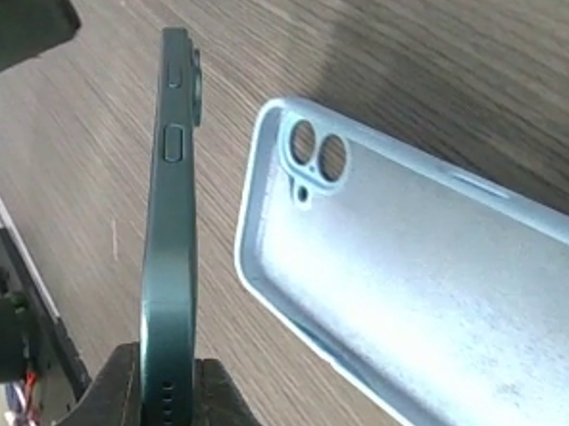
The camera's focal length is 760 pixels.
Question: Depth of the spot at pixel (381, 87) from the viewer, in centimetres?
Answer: 24.5 centimetres.

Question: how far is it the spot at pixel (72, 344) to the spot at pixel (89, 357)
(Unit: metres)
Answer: 0.029 metres.

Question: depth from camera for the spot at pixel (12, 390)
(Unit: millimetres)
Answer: 580 millimetres.

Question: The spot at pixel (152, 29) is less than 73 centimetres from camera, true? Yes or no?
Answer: Yes.

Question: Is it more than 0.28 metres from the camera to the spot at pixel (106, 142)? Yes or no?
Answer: Yes.

